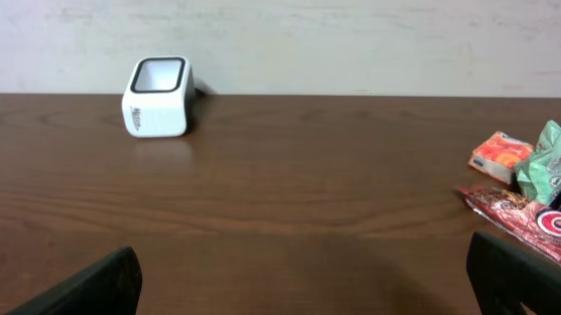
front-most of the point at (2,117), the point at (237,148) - the point at (237,148)
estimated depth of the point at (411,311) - 25.5 centimetres
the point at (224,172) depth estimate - 41.6 centimetres
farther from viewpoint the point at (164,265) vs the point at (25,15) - the point at (25,15)
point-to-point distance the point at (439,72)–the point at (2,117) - 74.9 centimetres
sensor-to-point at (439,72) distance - 55.7 centimetres
